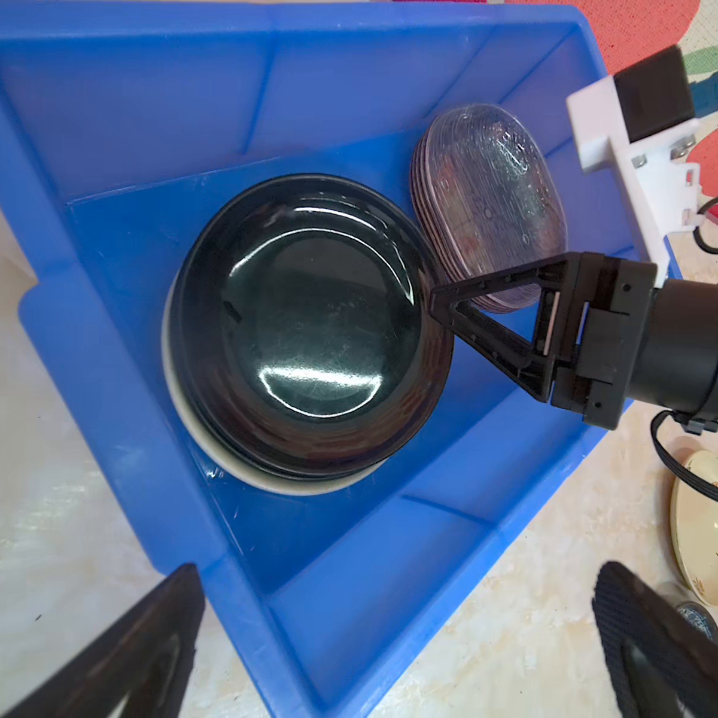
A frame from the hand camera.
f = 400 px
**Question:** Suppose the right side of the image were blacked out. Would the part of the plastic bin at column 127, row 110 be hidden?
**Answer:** no

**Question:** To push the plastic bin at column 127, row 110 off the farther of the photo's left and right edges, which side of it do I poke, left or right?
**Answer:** left

